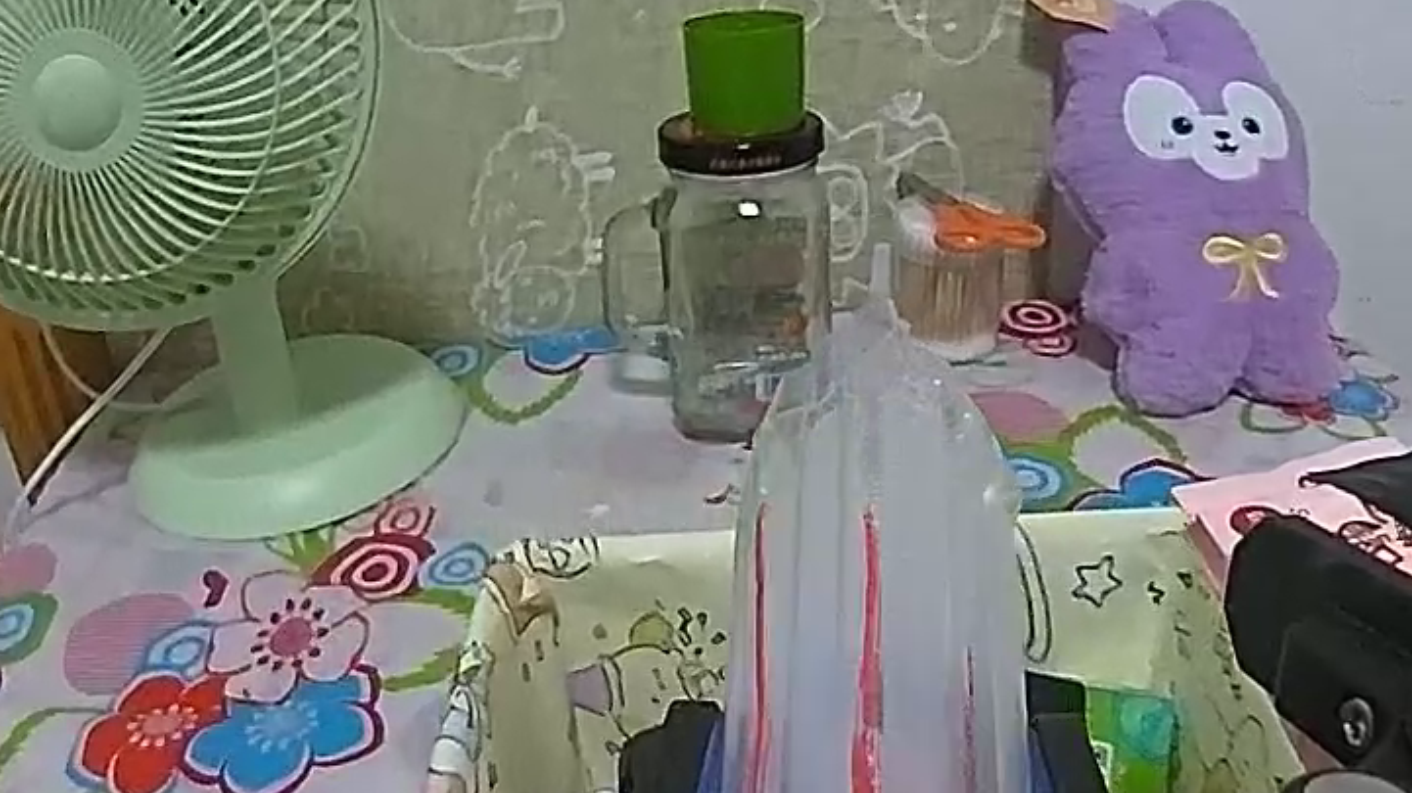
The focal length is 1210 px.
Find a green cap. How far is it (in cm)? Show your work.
Location: (747, 61)
Edges: (742, 10), (746, 138)
Span in the image = √((746 − 742)² + (138 − 10)²) = 128 px
Actual span ≈ 5.4 cm
Depth = focal length × actual span / span in the image = 1210 × 5.4 / 128 = 51.0 cm
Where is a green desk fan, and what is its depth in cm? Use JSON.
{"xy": [116, 51], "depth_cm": 33.5}
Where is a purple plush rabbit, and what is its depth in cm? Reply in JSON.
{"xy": [1181, 149], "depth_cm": 56.3}
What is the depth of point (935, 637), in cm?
11.1
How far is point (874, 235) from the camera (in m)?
0.668
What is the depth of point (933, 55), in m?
0.626
